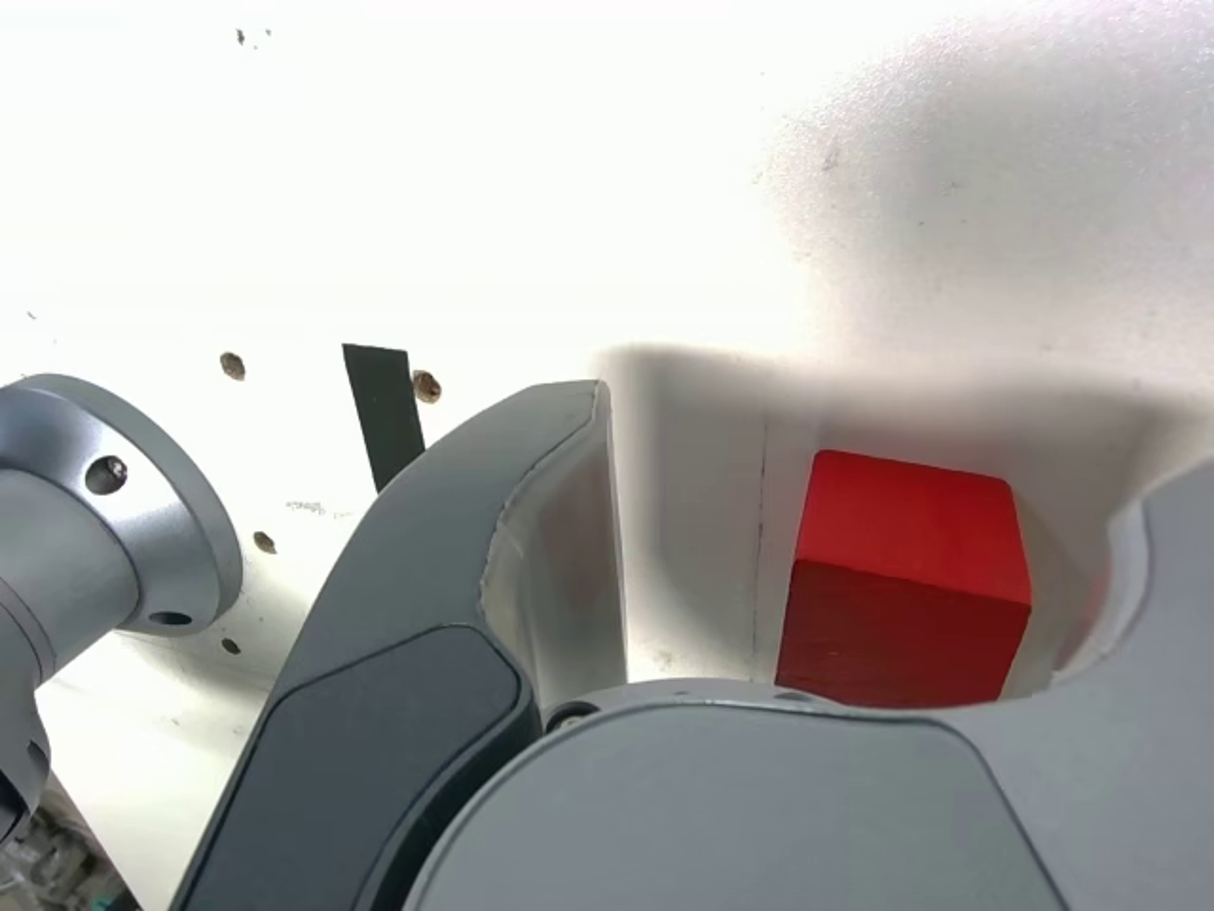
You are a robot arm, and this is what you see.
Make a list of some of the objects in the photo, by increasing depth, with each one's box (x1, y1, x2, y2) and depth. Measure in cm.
red cube: [776, 450, 1030, 708]; 12.5 cm
black tape strip: [343, 344, 425, 492]; 19.6 cm

